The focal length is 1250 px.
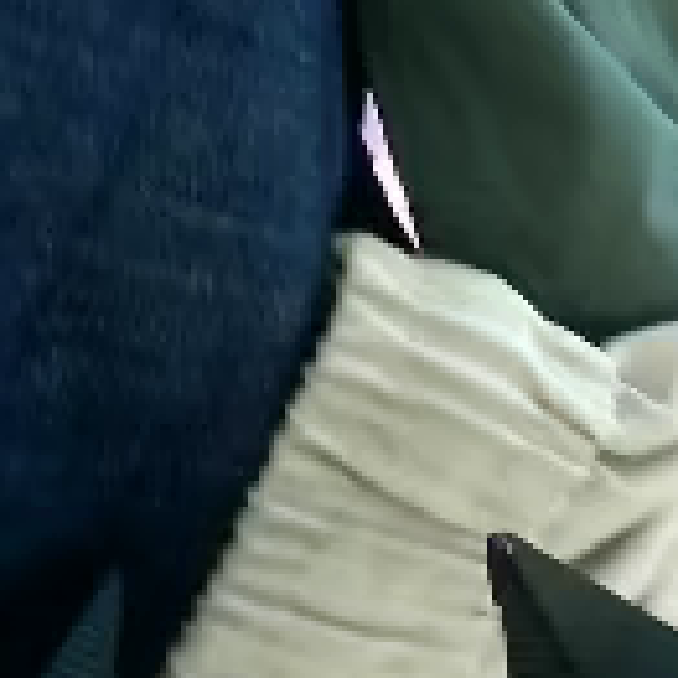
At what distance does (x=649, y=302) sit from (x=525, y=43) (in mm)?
58

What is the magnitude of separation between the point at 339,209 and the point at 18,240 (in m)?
0.054

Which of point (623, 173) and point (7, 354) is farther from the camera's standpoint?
point (623, 173)

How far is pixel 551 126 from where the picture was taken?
0.646 feet

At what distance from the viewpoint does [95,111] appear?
13.9 cm

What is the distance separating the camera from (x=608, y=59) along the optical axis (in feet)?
0.665

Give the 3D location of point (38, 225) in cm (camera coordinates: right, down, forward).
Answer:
(-3.3, -1.3, 13.6)

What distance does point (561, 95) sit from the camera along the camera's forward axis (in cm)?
19.6

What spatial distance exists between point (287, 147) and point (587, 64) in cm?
6.3

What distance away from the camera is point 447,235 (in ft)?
0.656

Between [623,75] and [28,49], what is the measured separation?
0.110 m

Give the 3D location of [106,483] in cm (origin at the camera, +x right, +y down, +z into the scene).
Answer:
(-2.8, 1.7, 14.7)

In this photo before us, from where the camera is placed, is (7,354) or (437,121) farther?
(437,121)

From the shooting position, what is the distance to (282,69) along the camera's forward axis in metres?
0.156

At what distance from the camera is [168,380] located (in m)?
0.150

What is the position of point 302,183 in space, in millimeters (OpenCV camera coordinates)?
(-5, -20, 160)

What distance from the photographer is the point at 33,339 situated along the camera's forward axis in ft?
0.452

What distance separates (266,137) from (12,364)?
0.043 m

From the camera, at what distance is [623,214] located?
0.694ft

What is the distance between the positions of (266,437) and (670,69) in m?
0.138

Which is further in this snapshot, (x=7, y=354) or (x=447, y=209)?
(x=447, y=209)
